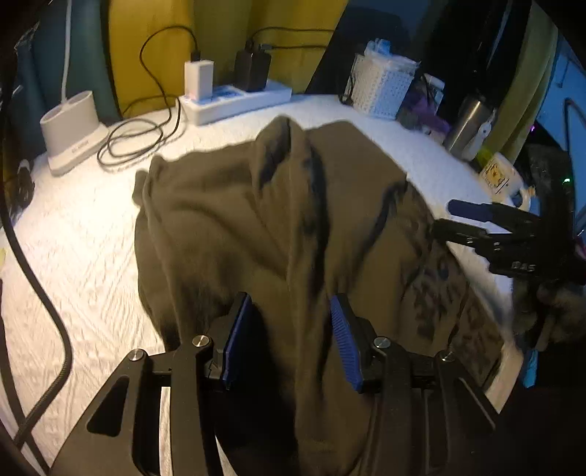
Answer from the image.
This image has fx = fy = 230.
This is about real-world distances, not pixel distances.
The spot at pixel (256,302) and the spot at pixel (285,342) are 27 mm apart.
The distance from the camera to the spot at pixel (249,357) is 104 mm.
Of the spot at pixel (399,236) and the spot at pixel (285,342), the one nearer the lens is the spot at pixel (285,342).
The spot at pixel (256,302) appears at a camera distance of 118 mm.
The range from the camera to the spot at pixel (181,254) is 112 mm.
